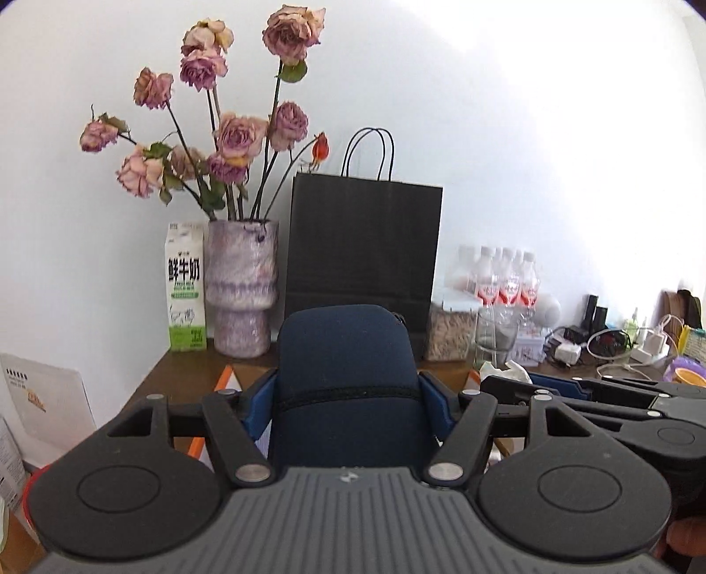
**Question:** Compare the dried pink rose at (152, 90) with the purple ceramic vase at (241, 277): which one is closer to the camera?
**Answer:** the dried pink rose

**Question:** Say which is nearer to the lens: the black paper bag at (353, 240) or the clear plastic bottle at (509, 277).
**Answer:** the black paper bag

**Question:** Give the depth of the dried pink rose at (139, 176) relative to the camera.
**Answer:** approximately 362 millimeters

